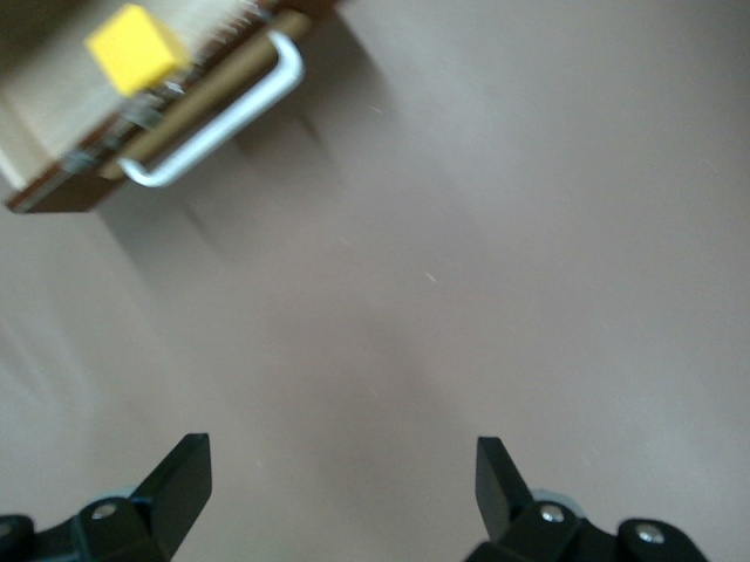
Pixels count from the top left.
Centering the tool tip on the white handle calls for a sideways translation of 5.4 centimetres to the left.
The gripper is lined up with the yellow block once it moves 16.8 centimetres to the left and 21.4 centimetres up.
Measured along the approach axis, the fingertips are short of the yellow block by 19.7 centimetres.
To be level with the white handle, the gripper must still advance 19.2 centimetres.
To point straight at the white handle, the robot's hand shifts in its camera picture up.
